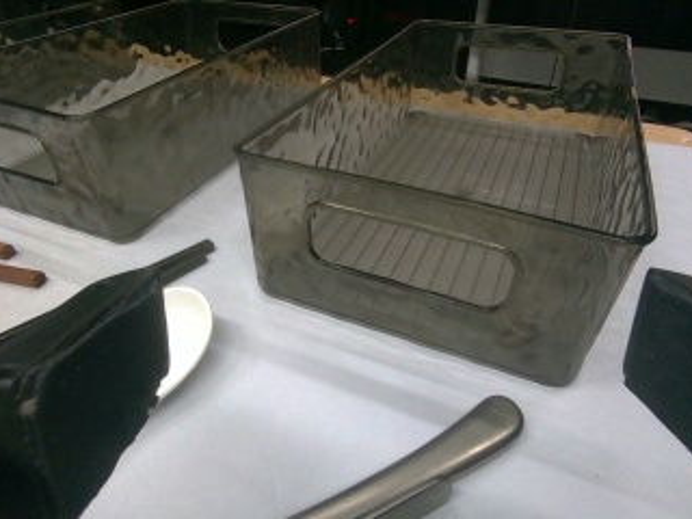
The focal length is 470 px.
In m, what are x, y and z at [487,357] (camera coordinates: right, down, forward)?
(0.059, 0.041, 0.195)

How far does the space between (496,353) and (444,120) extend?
0.860 feet

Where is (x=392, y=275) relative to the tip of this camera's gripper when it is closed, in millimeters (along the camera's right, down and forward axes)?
(15, 2, 131)

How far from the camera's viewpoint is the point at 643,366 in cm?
8.3

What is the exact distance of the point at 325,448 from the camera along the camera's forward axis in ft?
0.562

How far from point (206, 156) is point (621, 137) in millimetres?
245

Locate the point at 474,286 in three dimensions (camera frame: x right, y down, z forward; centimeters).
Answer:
(6.5, 1.4, 23.6)

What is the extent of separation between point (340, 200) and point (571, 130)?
0.281m

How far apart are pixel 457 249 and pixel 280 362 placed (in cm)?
11.5

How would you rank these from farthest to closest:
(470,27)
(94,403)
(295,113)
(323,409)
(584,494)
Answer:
1. (470,27)
2. (295,113)
3. (323,409)
4. (584,494)
5. (94,403)

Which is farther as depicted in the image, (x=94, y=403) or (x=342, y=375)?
(x=342, y=375)

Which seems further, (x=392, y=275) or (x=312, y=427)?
(x=392, y=275)

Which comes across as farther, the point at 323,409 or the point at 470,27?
the point at 470,27

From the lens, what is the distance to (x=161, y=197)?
283mm

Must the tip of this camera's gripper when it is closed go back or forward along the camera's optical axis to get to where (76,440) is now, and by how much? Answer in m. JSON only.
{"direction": "back", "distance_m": 0.053}

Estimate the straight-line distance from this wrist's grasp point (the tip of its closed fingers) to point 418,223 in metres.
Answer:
0.063

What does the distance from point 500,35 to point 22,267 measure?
0.356 m

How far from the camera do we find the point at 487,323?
7.24 inches

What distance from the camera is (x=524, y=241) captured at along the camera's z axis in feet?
0.511

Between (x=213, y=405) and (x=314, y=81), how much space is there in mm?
327

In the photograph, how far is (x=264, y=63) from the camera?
0.345m

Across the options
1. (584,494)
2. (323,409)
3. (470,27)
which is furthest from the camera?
(470,27)

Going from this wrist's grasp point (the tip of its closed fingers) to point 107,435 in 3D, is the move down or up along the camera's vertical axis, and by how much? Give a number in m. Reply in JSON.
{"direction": "down", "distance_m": 0.018}

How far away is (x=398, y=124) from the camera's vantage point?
389 millimetres

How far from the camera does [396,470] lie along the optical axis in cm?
16.0

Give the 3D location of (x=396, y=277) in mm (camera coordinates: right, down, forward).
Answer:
(26, 9, 242)

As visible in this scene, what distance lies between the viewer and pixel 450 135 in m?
0.378
